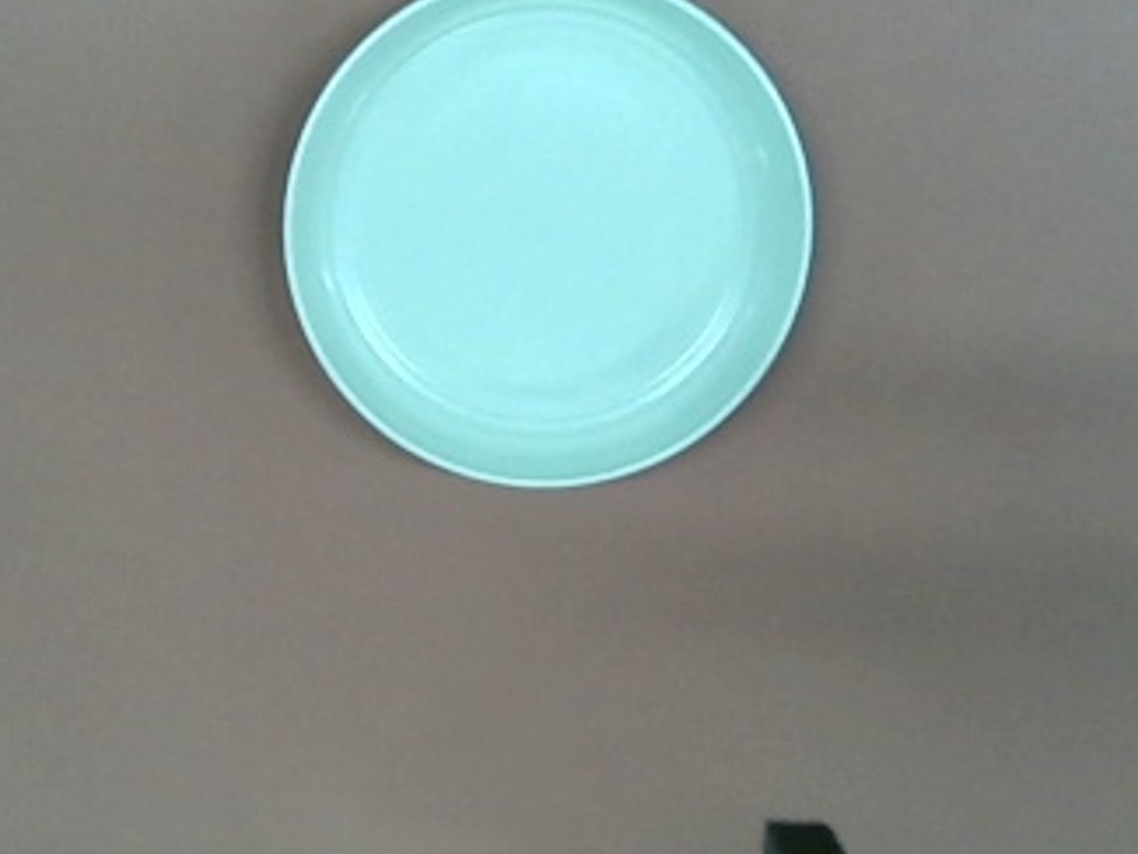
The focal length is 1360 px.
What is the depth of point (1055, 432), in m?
0.552
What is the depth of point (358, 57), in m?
0.493
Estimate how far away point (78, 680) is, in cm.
58.3
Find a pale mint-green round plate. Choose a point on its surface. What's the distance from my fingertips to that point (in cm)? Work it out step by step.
Where the fingertips would meet: at (374, 852), depth: about 16.4 cm
Pale mint-green round plate: at (544, 197), depth: about 52.7 cm
Forward = object depth - fingertip depth = 52.7 - 16.4 = 36.3 cm
Right of the fingertips: about 4.2 cm
Down from the fingertips: about -12.2 cm
Straight-line distance = sqrt(forward^2 + right^2 + down^2) = sqrt(36.3^2 + 4.2^2 + (-12.2)^2) = 38.5 cm
